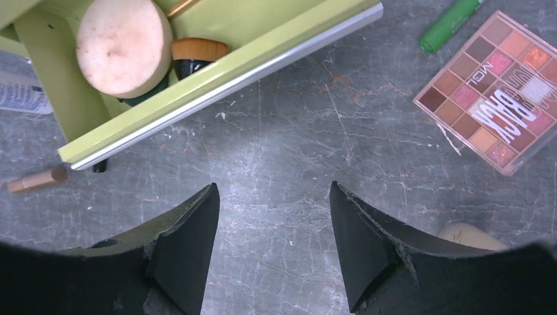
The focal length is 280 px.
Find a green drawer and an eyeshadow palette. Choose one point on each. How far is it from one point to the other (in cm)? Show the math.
Green drawer: pixel (273, 42), depth: about 16.6 cm
Eyeshadow palette: pixel (488, 98), depth: about 25.0 cm
Offset across the image: about 19.1 cm
Depth offset = 25.0 - 16.6 = 8.4 cm
Straight-line distance = sqrt(offset across the image^2 + depth offset^2) = sqrt(19.1^2 + 8.4^2) = 20.9 cm
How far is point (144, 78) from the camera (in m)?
0.23
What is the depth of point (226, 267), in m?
0.32
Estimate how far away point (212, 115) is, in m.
0.32
